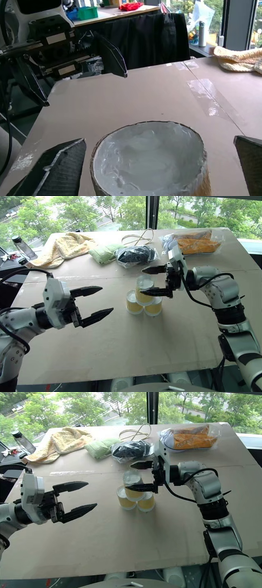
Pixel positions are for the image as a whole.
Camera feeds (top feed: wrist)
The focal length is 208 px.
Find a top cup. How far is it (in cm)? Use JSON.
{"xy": [152, 174], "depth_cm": 9.0}
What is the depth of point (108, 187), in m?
0.09
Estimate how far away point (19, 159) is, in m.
0.36
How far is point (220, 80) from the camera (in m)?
0.50
